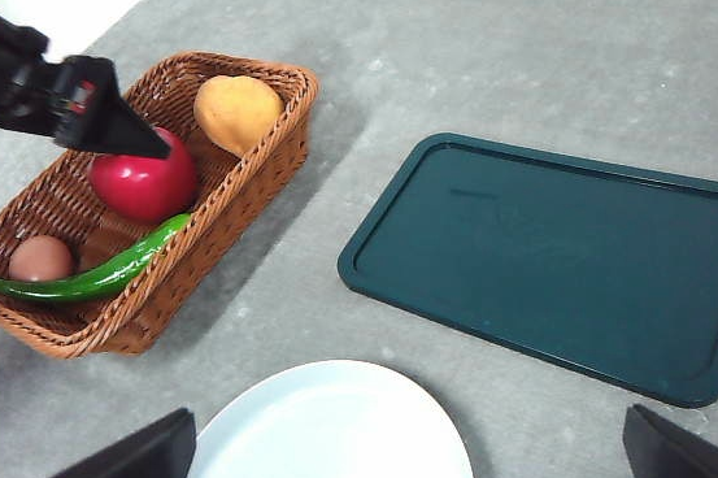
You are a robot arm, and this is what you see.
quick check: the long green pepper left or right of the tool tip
Left.
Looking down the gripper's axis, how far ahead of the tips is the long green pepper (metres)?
0.311 m.
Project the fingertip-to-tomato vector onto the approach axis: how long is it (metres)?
0.359 m.
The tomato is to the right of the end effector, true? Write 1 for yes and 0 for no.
0
